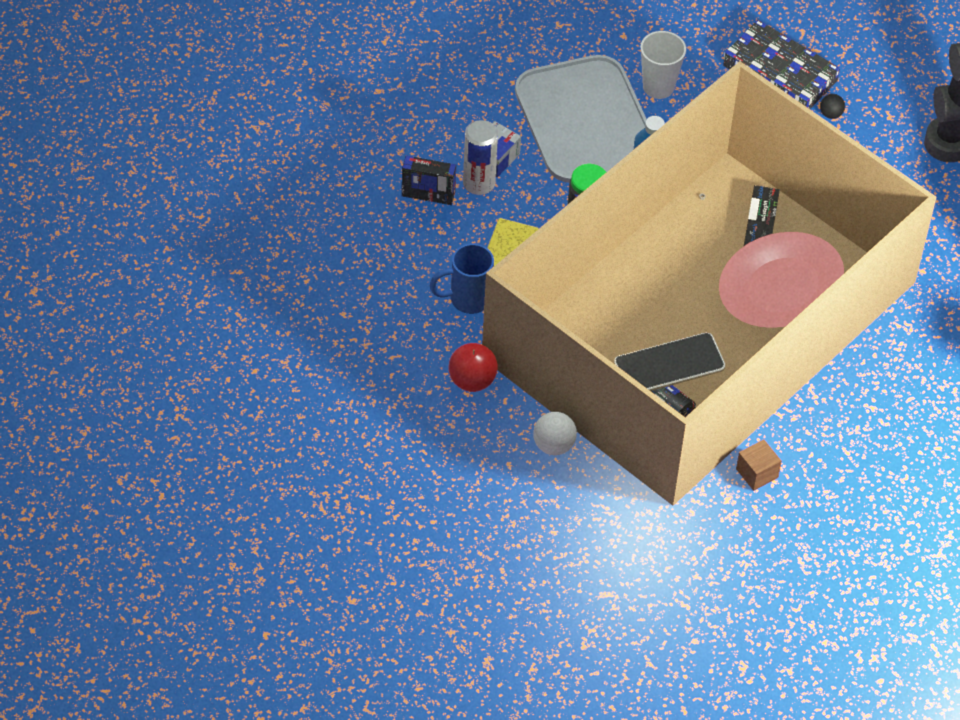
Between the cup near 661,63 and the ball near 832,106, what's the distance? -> about 1.0 feet
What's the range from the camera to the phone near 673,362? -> about 15.4 feet
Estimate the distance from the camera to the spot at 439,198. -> about 16.2 feet
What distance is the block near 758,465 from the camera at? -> about 15.2 feet
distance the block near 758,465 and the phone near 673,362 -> about 0.7 feet
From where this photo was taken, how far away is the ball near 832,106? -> about 16.6 feet
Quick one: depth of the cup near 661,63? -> about 16.8 feet
